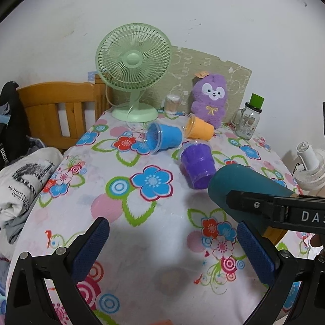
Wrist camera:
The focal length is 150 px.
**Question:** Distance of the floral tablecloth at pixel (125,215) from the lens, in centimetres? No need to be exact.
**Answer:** That's 24 cm.

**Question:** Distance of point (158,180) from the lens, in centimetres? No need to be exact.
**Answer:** That's 31 cm.

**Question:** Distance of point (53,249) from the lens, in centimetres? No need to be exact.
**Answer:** That's 16 cm.

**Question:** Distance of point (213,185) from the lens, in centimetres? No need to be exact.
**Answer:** That's 19 cm.

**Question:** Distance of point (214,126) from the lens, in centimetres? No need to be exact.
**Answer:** That's 57 cm.

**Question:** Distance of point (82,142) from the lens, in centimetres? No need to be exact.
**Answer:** That's 38 cm.

